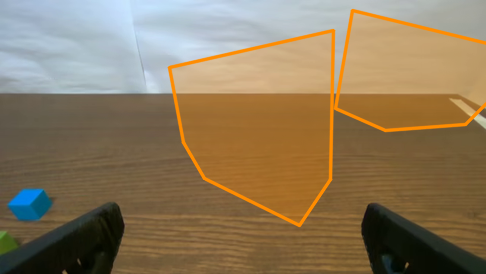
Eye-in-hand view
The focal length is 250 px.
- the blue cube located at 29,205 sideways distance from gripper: left by 10.0 inches
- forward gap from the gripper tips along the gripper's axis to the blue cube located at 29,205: 5.6 inches
